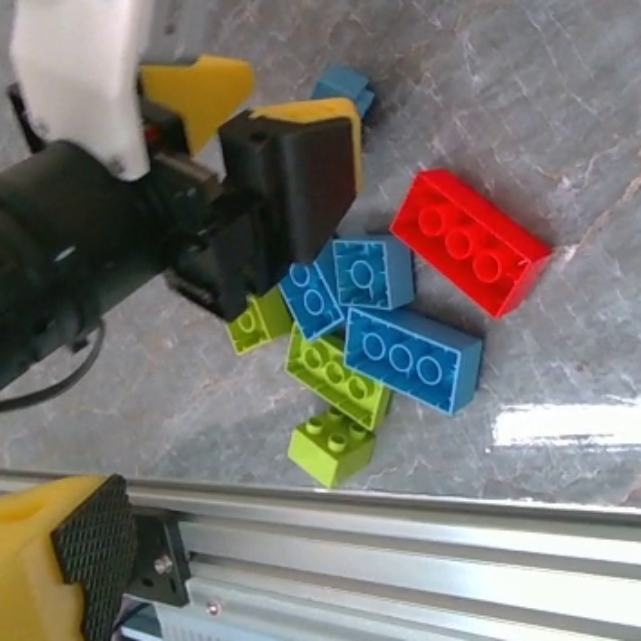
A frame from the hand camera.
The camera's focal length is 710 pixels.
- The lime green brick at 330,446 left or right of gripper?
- Left.
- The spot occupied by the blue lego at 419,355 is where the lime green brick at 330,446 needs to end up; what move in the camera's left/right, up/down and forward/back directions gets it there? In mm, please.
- 44 millimetres right, 51 millimetres up and 32 millimetres back.
